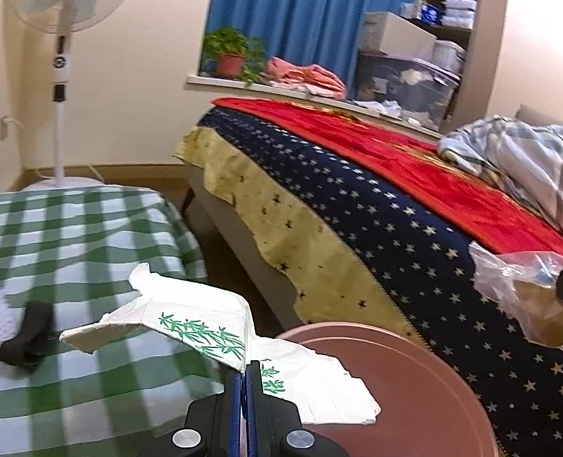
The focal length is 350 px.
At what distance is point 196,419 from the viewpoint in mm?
79

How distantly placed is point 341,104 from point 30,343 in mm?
1847

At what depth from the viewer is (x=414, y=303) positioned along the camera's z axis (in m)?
0.362

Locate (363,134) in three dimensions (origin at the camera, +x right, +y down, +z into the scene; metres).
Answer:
(0.200, -0.232, 0.809)

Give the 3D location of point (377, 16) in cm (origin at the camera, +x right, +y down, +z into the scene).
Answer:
(71.5, -154.5, 209.1)

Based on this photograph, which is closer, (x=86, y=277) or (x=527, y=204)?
(x=86, y=277)

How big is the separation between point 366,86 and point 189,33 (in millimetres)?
1487

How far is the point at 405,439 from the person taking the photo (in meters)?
0.329

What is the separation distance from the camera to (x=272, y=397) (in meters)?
0.093

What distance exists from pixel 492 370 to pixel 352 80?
253.5cm

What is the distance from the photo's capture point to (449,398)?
30.2 cm

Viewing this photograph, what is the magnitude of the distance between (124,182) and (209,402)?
1.541 metres

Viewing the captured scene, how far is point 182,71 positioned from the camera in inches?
54.90

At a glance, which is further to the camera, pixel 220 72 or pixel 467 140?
pixel 220 72

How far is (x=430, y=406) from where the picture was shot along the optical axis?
1.036 ft

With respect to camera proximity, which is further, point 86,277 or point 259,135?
point 259,135

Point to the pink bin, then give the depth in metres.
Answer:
(441, 390), 0.312 metres

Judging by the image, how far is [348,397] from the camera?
13.2 cm
